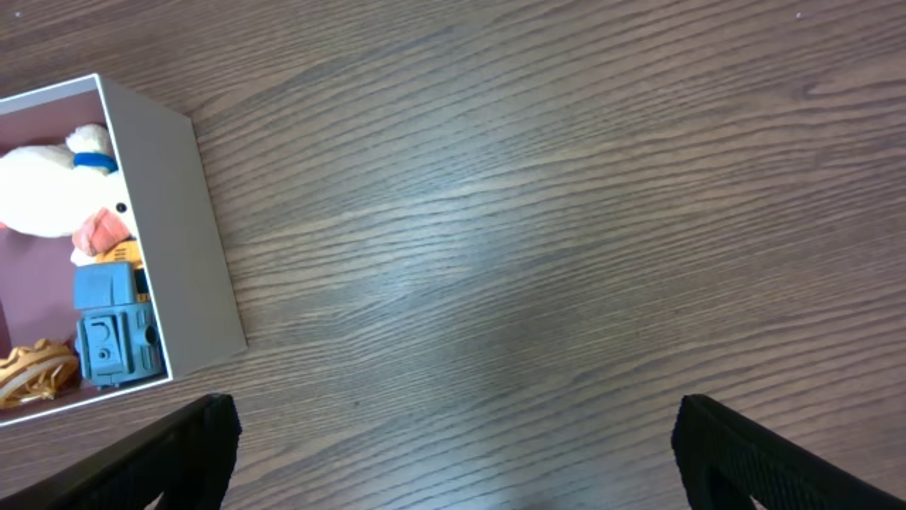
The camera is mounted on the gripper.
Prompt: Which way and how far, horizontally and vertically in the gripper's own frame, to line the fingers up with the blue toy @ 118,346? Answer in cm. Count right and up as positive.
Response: (-21.3, -10.5)

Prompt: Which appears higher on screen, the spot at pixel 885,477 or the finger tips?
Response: the finger tips

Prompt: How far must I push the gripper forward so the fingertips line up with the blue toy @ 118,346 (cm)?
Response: 16.8

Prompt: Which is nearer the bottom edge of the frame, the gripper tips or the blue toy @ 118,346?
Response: the gripper tips

